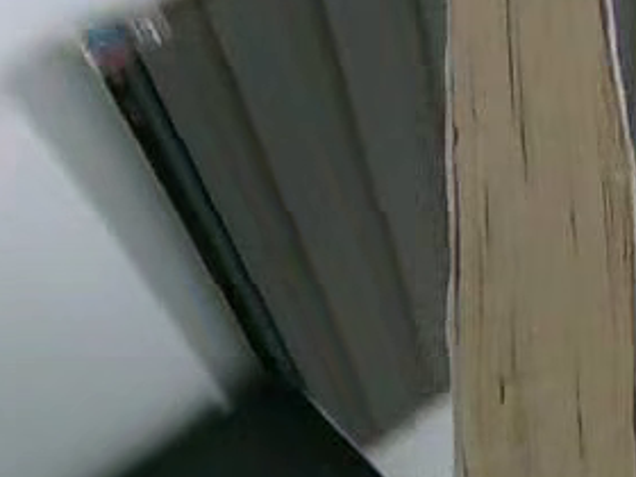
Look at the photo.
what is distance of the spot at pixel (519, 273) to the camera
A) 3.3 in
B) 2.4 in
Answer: A
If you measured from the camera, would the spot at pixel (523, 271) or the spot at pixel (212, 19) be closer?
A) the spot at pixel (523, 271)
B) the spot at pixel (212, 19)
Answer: A
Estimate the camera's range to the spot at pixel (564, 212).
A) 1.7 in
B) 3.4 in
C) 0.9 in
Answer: B
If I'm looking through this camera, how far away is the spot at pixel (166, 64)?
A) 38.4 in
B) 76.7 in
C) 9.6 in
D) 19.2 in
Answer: A
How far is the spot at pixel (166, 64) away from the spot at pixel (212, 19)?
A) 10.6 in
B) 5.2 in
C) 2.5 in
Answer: C
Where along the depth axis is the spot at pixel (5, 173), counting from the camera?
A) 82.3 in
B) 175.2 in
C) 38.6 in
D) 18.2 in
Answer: C
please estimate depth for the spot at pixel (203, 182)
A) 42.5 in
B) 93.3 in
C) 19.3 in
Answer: A
